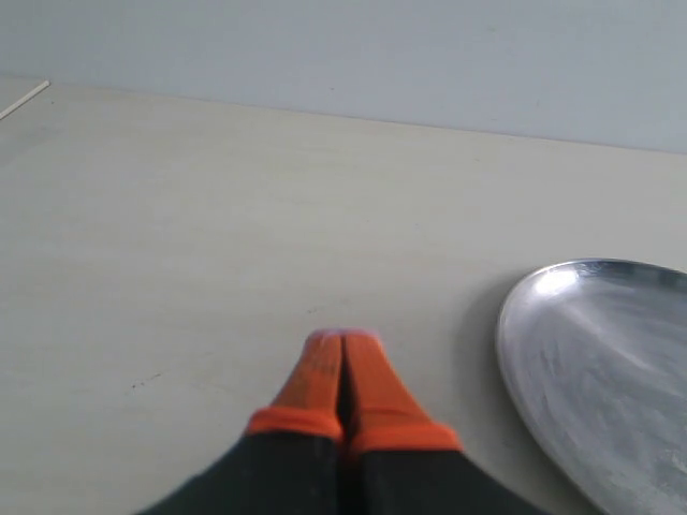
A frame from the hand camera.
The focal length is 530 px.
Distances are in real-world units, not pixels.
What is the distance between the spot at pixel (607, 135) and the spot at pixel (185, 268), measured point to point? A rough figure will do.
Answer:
545 mm.
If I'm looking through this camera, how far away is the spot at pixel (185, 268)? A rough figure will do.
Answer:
402 mm.
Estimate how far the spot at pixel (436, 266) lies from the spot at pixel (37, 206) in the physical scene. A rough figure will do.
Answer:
337 mm.
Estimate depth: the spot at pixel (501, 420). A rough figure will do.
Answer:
318 mm.
